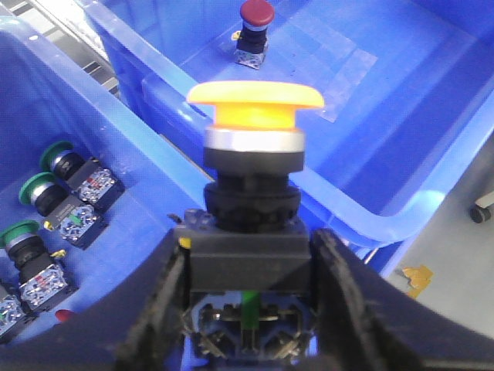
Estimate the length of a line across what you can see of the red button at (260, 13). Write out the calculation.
Real size ~ 3.7 cm
Edge pixels: (240, 13), (274, 13)
Size in the image = 274 - 240 = 34 px
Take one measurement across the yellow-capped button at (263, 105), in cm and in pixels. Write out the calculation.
Real size ~ 3.2 cm
Edge pixels: (204, 104), (322, 107)
Size in the image = sqrt((322 - 204)**2 + (107 - 104)**2) = 118 px
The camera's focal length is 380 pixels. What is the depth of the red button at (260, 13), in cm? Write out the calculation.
Distance = focal length * real size / size in the image = 380 * 3.7 / 34 = 41.4 cm
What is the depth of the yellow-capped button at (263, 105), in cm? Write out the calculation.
Distance = focal length * real size / size in the image = 380 * 3.2 / 118 = 10.3 cm
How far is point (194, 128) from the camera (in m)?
0.27
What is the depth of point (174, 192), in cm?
25.9
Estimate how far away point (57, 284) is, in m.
0.33
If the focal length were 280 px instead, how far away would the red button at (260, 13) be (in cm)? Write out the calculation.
Distance = focal length * real size / size in the image = 280 * 3.7 / 34 = 30.5 cm
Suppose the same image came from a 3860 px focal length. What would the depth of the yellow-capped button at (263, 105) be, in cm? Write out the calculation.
Distance = focal length * real size / size in the image = 3860 * 3.2 / 118 = 104.7 cm
